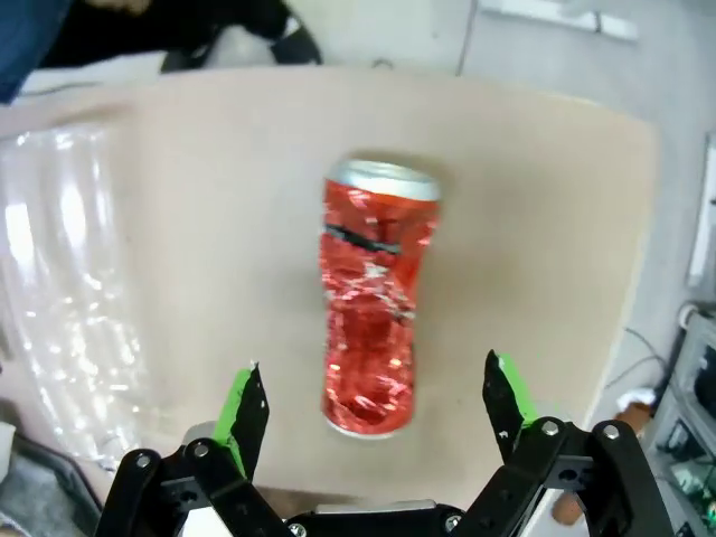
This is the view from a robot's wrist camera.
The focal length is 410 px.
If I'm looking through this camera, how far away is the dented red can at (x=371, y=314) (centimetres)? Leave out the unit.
17.7
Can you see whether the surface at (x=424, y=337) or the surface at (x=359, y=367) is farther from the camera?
surface at (x=424, y=337)
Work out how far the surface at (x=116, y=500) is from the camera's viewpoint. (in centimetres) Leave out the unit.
7.7
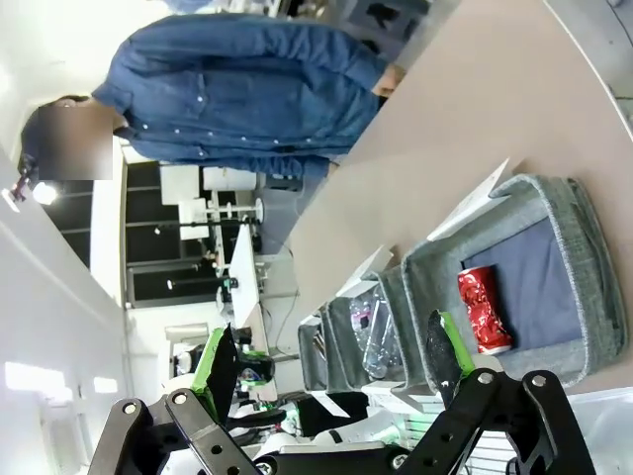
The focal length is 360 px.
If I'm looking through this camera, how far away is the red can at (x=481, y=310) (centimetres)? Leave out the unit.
46.7
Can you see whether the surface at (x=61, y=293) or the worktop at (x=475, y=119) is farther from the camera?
surface at (x=61, y=293)
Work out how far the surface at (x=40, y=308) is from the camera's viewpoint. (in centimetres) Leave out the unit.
230.9
